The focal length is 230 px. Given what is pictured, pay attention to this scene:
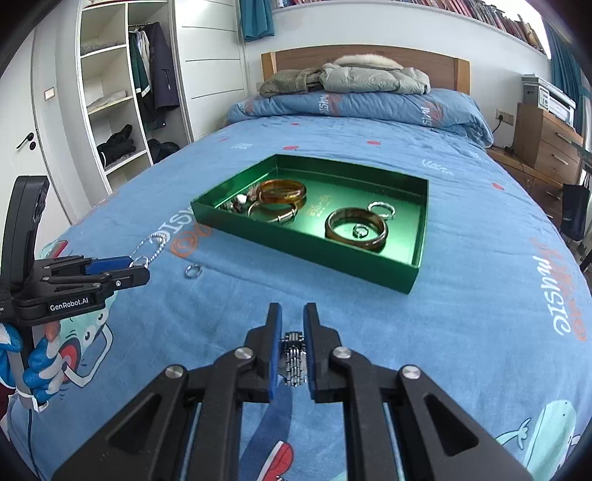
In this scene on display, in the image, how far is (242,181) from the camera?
1.242 feet

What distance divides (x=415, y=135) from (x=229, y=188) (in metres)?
0.774

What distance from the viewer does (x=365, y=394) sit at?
54 mm

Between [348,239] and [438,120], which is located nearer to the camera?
[348,239]

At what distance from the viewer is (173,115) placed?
123.4 centimetres

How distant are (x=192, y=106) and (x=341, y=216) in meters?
1.501

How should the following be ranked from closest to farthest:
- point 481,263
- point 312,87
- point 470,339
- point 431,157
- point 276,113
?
point 470,339, point 481,263, point 431,157, point 312,87, point 276,113

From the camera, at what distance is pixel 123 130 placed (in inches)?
38.27

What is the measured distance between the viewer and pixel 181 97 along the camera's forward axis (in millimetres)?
1125

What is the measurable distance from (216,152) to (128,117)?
977 millimetres

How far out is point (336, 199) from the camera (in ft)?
1.082

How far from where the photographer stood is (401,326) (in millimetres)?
166

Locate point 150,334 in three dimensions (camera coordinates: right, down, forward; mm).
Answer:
(-141, 84, 181)

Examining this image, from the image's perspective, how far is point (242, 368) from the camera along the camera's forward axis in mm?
68

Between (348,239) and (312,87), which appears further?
(312,87)

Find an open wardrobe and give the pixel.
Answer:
[111, 122]

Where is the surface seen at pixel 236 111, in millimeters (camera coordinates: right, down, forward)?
(-347, -855, 1198)

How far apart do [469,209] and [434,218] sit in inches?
3.96

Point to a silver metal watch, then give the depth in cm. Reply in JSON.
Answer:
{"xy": [294, 359], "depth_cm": 10.6}
